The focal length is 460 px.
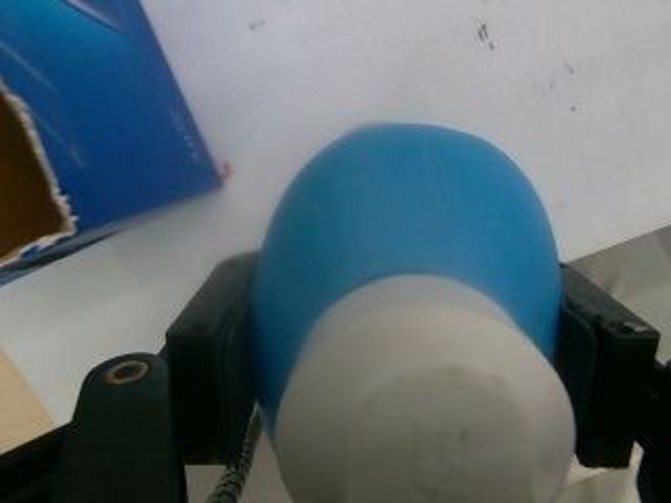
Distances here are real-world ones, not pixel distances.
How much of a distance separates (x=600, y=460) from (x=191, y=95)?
11.73 inches

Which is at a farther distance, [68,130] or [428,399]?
[68,130]

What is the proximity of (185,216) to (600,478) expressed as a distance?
1.449 ft

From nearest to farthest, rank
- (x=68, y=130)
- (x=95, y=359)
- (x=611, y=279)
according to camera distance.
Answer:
(x=68, y=130), (x=95, y=359), (x=611, y=279)

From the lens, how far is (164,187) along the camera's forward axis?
0.760 ft

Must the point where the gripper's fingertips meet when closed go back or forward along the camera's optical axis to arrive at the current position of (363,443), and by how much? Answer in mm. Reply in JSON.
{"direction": "back", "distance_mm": 58}

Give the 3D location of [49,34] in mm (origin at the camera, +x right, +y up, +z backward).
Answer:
(-113, 86, -181)

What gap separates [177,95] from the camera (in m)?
0.29

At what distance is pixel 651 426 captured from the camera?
7.0cm

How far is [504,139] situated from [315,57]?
0.438ft

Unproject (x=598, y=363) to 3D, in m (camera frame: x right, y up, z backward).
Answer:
(0.044, -0.019, -0.075)

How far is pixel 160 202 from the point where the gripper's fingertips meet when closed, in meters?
0.15

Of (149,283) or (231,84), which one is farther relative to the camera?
(149,283)

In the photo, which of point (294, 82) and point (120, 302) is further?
point (120, 302)

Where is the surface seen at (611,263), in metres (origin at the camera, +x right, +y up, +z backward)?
(0.270, -0.011, -0.438)

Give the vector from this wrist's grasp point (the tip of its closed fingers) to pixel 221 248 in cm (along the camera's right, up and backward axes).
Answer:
(-9.3, 1.0, -21.2)

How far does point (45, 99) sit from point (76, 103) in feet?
0.06

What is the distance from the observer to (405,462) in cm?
5.6

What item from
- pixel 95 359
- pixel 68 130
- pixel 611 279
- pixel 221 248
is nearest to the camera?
pixel 68 130

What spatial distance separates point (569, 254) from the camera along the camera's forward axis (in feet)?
1.02

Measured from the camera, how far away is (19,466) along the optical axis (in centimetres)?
6.3

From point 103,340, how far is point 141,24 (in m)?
0.23

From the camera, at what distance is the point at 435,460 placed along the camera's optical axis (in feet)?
0.18

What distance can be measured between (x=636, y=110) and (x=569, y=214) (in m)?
0.08

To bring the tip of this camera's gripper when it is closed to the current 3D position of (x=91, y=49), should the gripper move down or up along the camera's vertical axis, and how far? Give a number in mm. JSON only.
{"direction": "up", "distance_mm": 100}

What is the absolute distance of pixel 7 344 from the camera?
1.168 feet

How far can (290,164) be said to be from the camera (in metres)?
0.31
